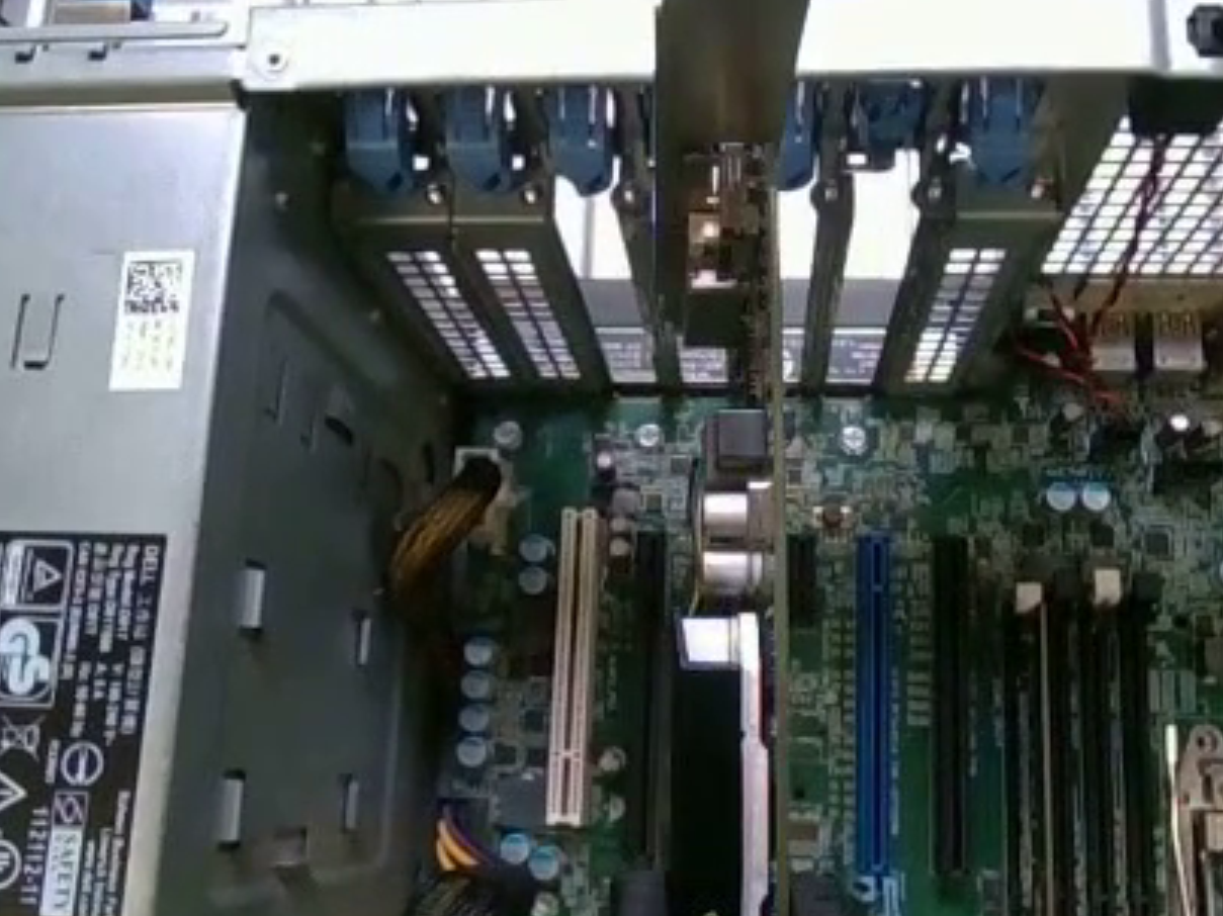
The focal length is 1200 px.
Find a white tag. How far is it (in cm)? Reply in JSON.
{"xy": [150, 316], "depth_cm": 20.8}
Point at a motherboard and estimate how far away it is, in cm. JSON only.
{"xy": [1175, 668], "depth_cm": 32.1}
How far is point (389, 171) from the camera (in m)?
0.239
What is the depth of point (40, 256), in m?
0.212
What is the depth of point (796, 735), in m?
0.325
